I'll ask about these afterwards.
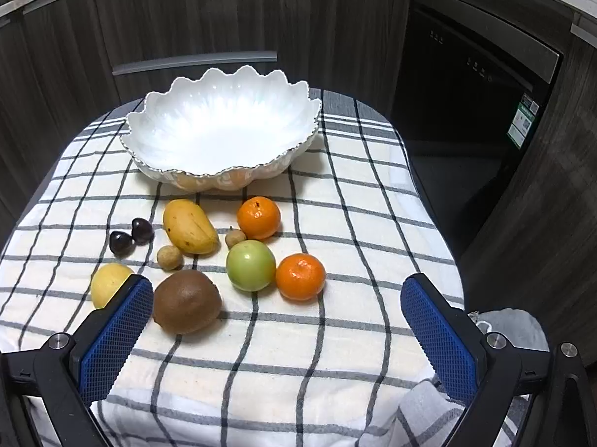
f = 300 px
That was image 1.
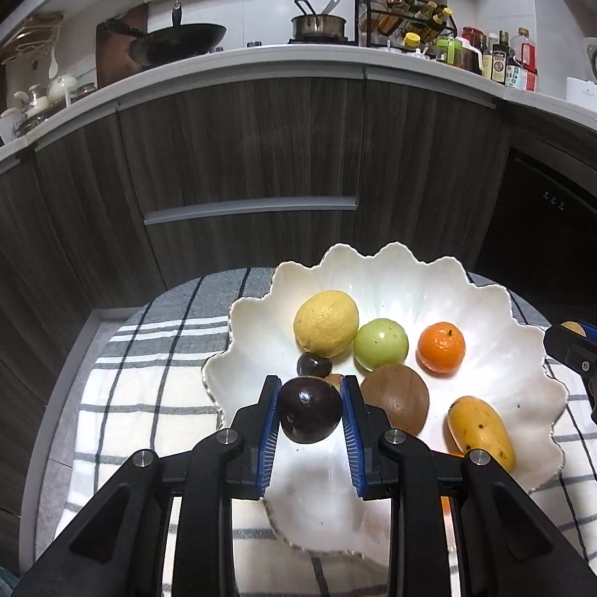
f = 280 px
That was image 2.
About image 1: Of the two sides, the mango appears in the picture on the left.
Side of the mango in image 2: right.
